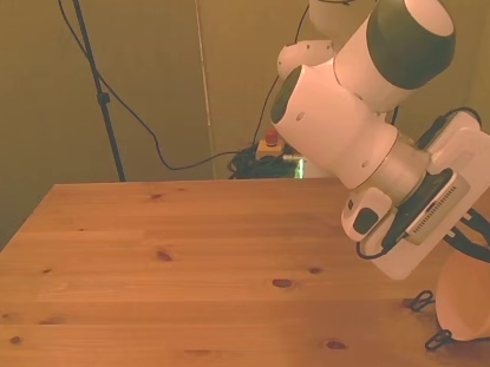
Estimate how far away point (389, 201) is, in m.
0.515
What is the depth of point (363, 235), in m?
0.536
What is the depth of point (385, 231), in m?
0.545
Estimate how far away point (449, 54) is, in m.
0.482
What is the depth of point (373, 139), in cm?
50.0
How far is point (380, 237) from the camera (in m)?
0.549
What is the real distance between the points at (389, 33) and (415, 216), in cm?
20.5
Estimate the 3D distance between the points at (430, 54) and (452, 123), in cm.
9.1
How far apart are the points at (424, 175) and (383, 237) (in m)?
0.086
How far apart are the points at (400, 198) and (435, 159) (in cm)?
6.0
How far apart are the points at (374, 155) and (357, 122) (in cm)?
4.0
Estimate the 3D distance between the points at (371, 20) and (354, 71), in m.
0.054
